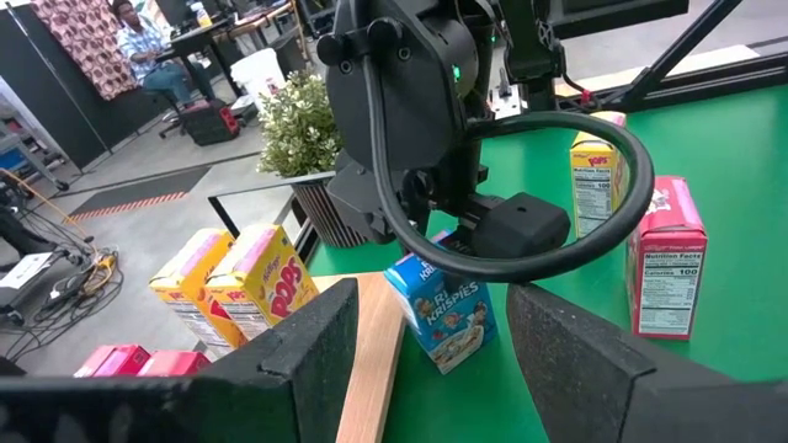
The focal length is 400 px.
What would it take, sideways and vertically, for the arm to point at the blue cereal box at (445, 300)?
right 30 mm and down 121 mm
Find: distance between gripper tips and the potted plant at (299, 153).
about 411 mm
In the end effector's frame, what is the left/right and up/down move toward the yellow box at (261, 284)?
left 124 mm and down 105 mm
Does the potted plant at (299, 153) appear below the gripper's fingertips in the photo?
no
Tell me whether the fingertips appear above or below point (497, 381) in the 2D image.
above
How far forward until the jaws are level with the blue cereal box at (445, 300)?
about 200 mm
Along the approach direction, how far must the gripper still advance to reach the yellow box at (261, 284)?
about 198 mm
